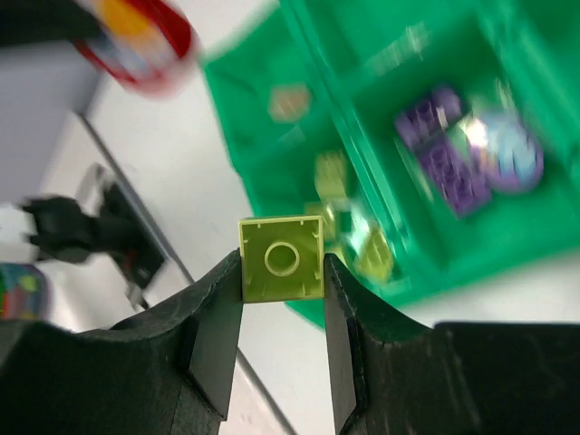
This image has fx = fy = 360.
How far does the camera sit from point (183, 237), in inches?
20.7 inches.
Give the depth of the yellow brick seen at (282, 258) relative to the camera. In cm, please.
14.0 centimetres.
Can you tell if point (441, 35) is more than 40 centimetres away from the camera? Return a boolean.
False
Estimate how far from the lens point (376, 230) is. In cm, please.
33.7 centimetres.
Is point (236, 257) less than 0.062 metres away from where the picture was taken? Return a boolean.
False
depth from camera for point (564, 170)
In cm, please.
21.6 centimetres.
